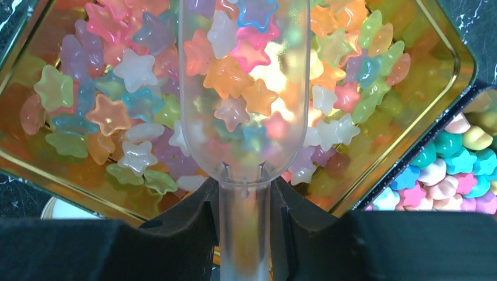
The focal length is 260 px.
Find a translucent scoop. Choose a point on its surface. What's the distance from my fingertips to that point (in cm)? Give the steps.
Where the fingertips would meet: at (245, 175), depth: about 14.9 cm
Translucent scoop: at (244, 44), depth: about 10.3 cm
Forward = object depth - fingertip depth = 10.3 - 14.9 = -4.6 cm
Right of the fingertips: about 0.0 cm
Down from the fingertips: about -5.9 cm
Total distance = sqrt(forward^2 + right^2 + down^2) = sqrt((-4.6)^2 + 0.0^2 + (-5.9)^2) = 7.5 cm
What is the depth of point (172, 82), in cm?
13.9
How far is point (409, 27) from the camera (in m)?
0.15
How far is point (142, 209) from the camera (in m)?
0.14
